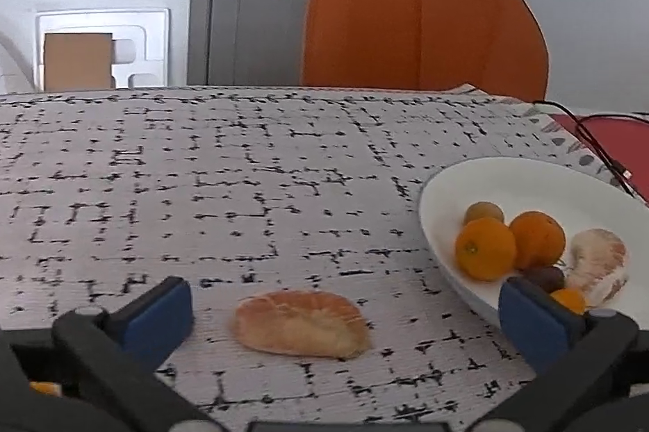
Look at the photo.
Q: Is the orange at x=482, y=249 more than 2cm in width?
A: yep
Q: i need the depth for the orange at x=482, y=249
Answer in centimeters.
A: 30.0
